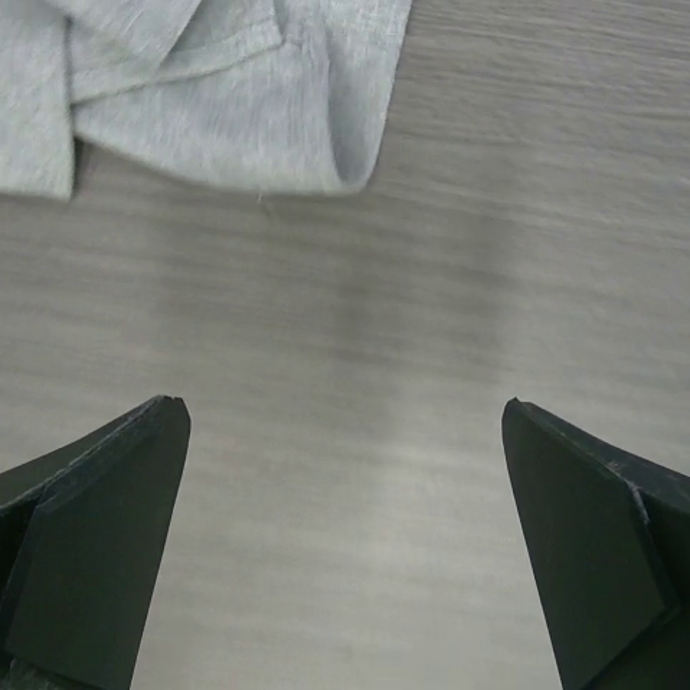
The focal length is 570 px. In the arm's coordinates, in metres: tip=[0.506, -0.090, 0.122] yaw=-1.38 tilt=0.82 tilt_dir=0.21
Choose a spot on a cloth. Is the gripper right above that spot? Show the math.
Cloth: at (264, 100)
Spot straight below the gripper: (352, 374)
Gap right in the picture ~ -0.034 m
Gap up in the picture ~ 0.113 m
Picture right, in the arm's axes = (cos(yaw), sin(yaw)) = (cos(-1.38), sin(-1.38)) = (0.190, -0.982)
Picture up, in the arm's axes = (-sin(yaw), cos(yaw)) = (0.982, 0.190)
Move = gap right * picture right + gap up * picture up = -0.034 * (0.190, -0.982) + 0.113 * (0.982, 0.190) = (0.105, 0.055) m
Target = tip + move = (0.506, -0.090) + (0.105, 0.055) = (0.611, -0.035) m
Length of the move = sqrt(0.105**2 + 0.055**2) = 0.119 m
Lined up (within 0.02 m)? 0.119 >= 0.02, so no
